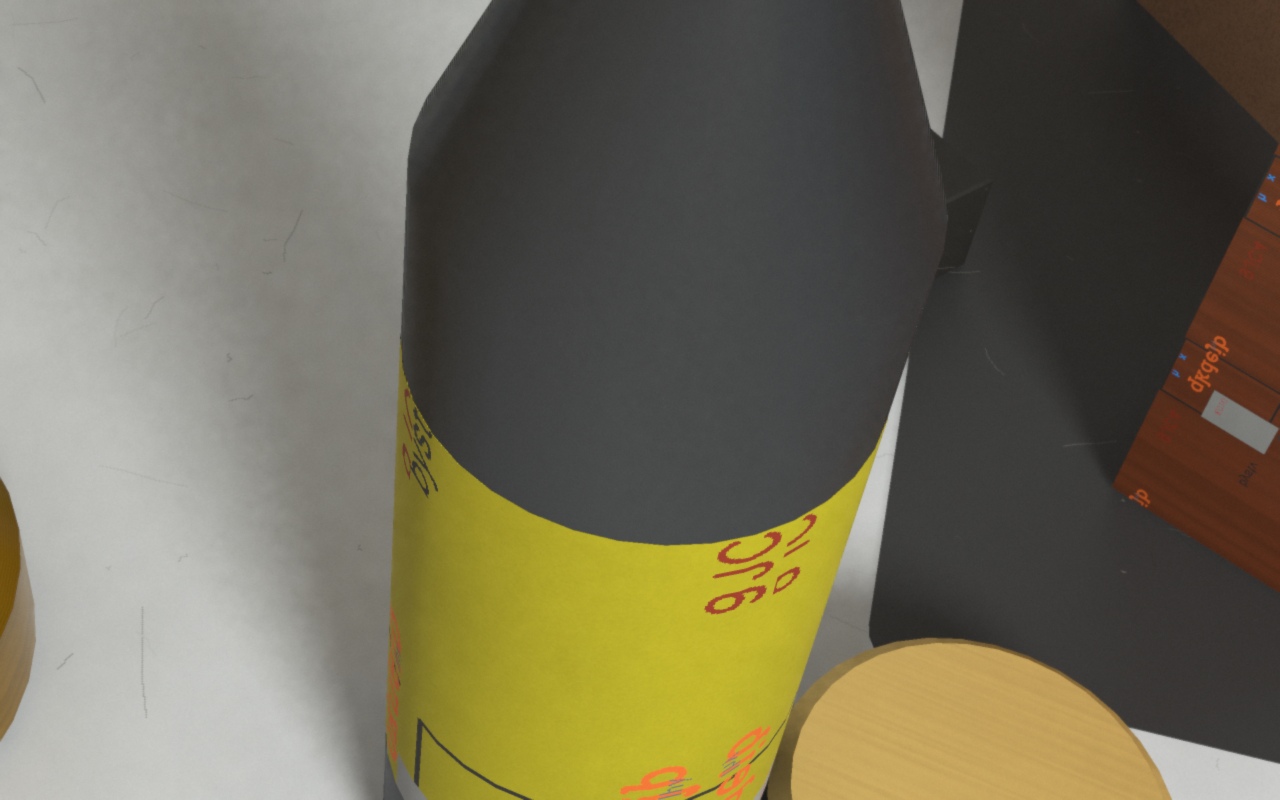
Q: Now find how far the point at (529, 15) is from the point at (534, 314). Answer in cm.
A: 3.7 cm
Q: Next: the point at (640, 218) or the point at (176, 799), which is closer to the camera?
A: the point at (640, 218)
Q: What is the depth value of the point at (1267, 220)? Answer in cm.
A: 41.1 cm
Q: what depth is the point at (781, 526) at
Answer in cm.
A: 27.3 cm
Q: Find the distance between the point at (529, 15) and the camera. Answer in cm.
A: 23.5 cm
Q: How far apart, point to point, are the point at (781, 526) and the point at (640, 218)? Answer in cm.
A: 6.0 cm
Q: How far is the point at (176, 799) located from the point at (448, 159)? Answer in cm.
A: 20.1 cm
